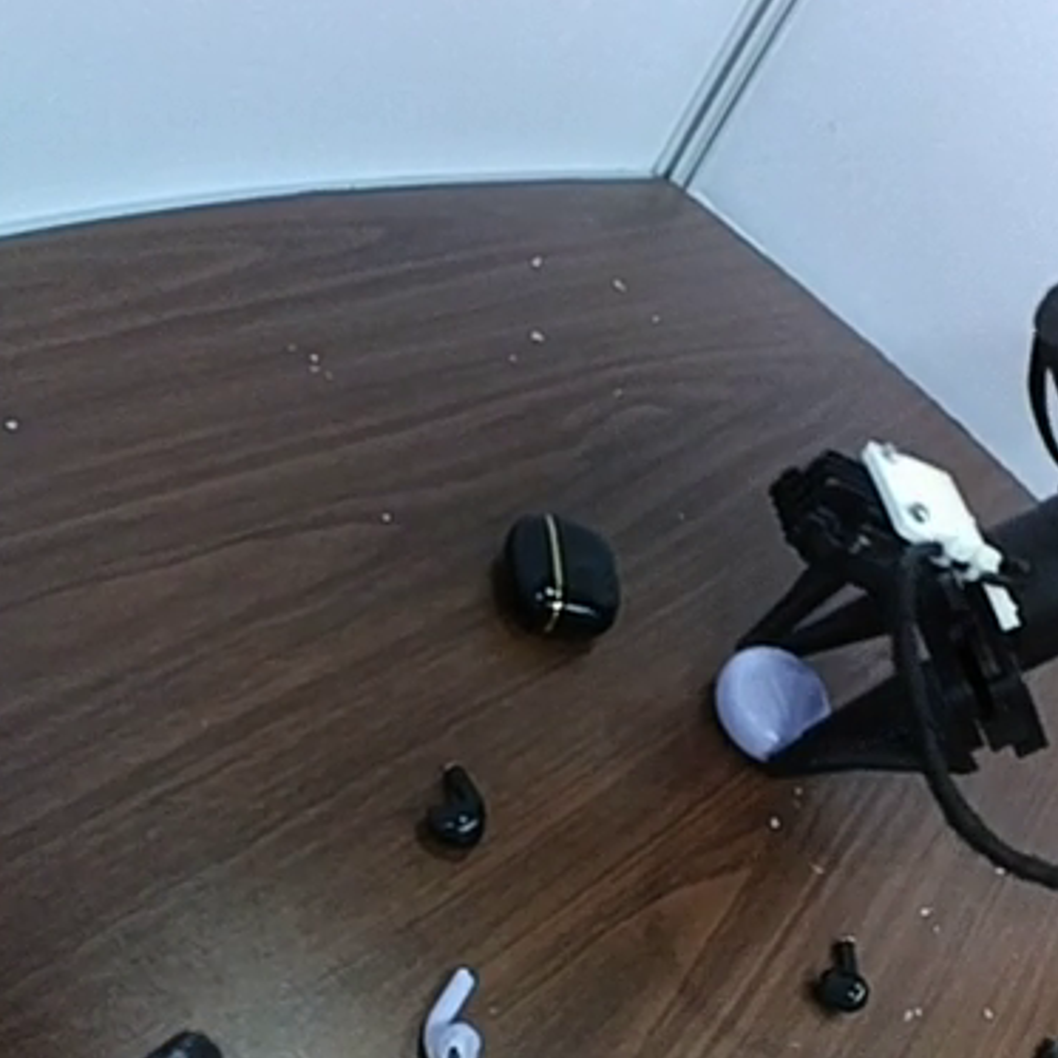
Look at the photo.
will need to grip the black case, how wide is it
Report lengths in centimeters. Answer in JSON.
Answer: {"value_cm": 5}
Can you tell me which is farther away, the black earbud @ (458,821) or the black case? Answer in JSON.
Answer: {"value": "black case"}
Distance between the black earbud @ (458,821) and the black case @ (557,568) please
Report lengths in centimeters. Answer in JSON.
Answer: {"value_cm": 11}
